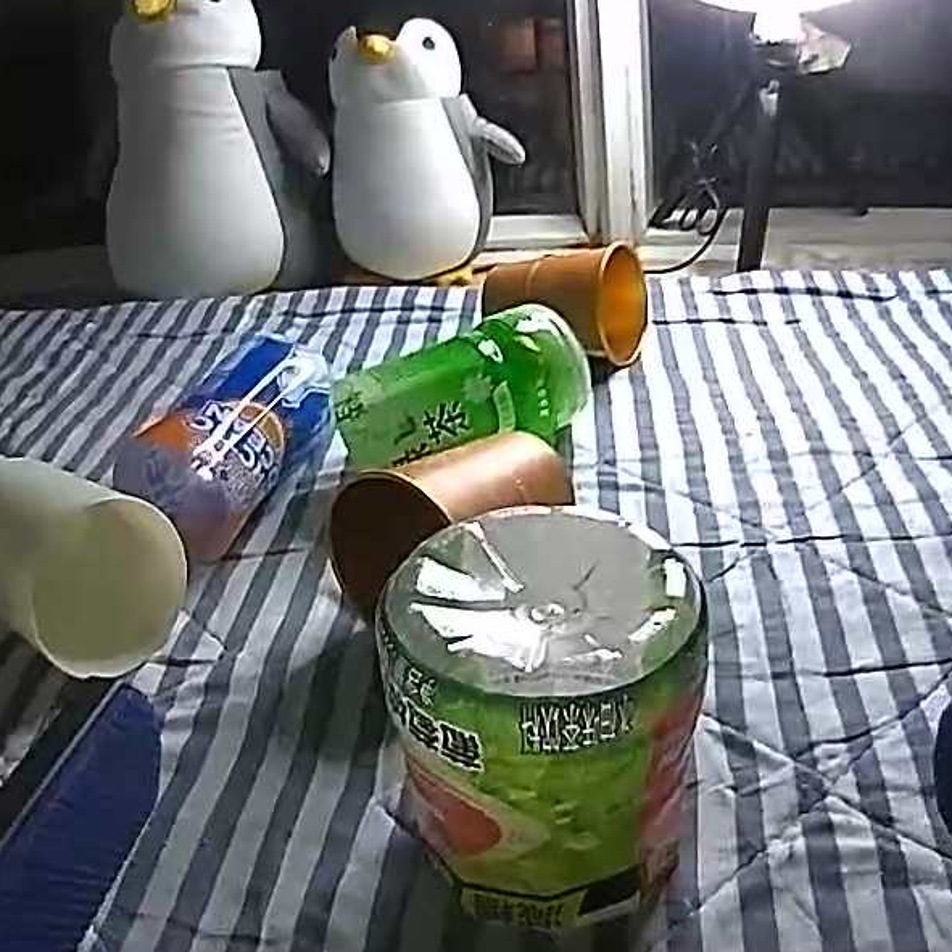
Is the green printed cup near (x=542, y=640) too wide to fit in a gripper that opens to 130 mm? (yes/no)
No
The brown cup near (x=390, y=509) is the destination. Which way should the green printed cup near (x=542, y=640) be pushed: left or right?
left
The brown cup near (x=390, y=509) is the goal; which way does the green printed cup near (x=542, y=640) move relative to the camera: farther or closer?
farther
